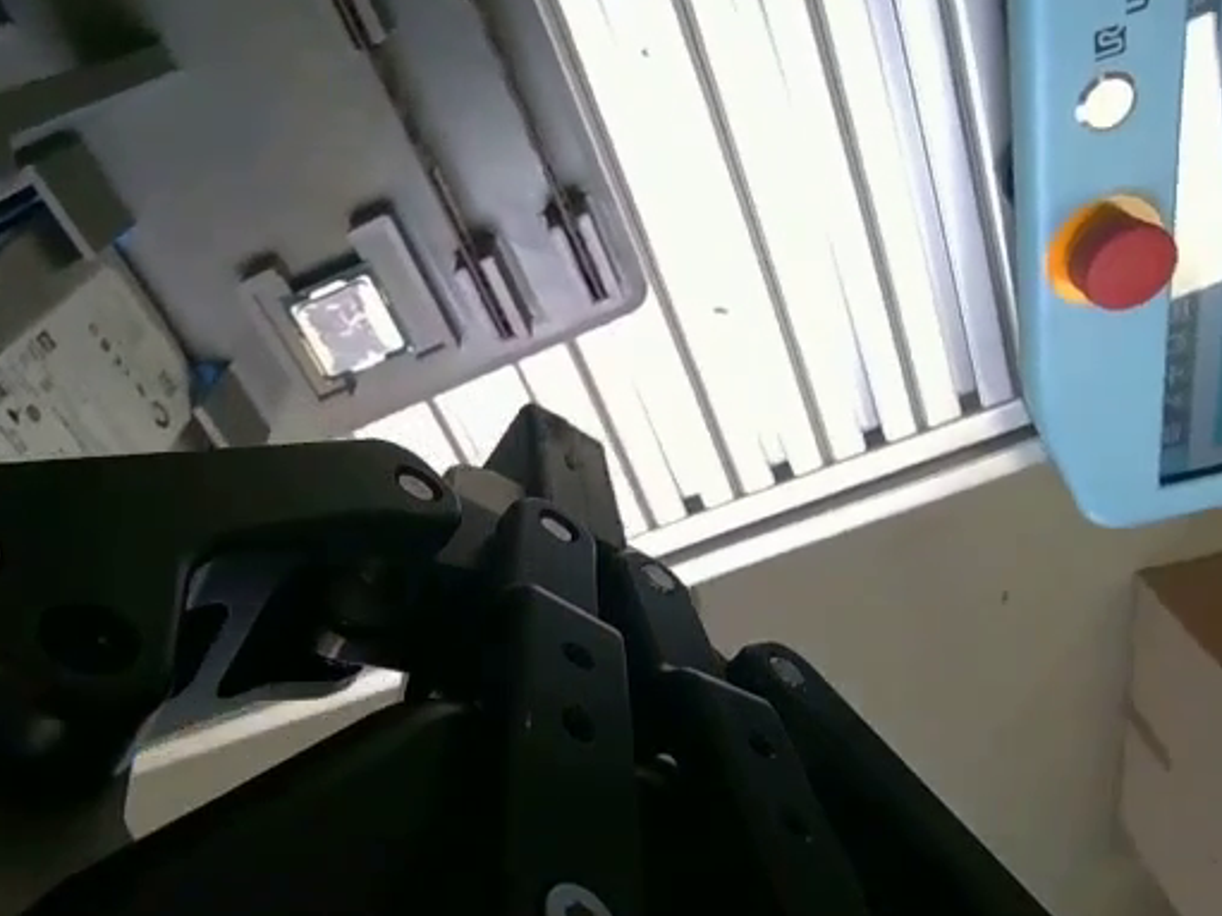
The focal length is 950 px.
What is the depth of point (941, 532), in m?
1.268
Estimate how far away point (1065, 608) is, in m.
1.318
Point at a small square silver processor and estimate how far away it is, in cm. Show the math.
Pixel: (345, 324)
Endpoints: (326, 283), (368, 366)
Span in pixels = √((368 − 326)² + (366 − 283)²) = 93 px
True span ≈ 3.4 cm
Depth = focal length × true span ÷ span in pixels = 950 × 3.4 ÷ 93 = 34.7 cm
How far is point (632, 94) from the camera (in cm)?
32.4
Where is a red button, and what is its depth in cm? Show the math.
Pixel: (1122, 261)
Endpoints: (1072, 239), (1168, 284)
Span in pixels = √((1168 − 1072)² + (284 − 239)²) = 106 px
True span ≈ 3.2 cm
Depth = focal length × true span ÷ span in pixels = 950 × 3.2 ÷ 106 = 28.7 cm
